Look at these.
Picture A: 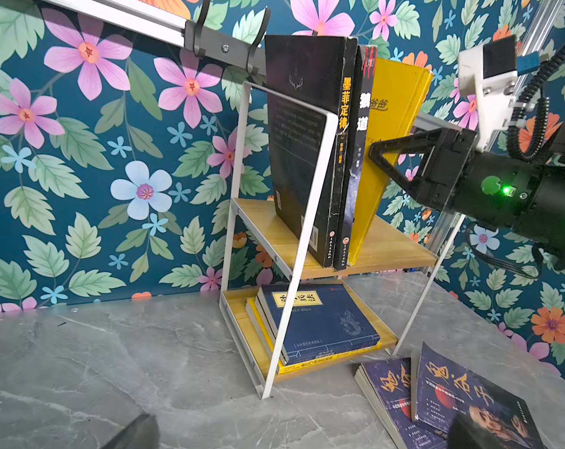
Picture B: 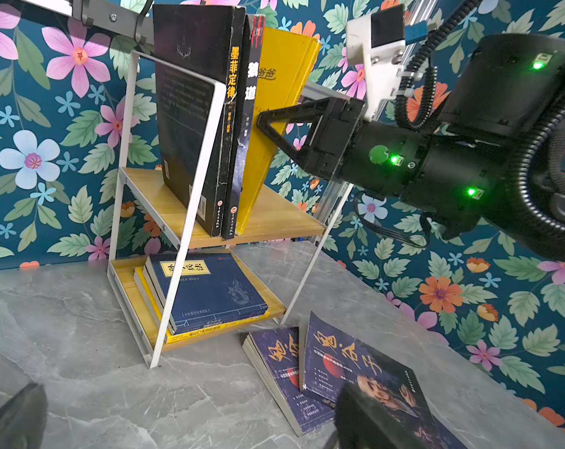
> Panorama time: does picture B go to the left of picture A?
no
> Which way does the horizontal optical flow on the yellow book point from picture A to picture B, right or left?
left
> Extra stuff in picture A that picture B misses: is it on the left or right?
left
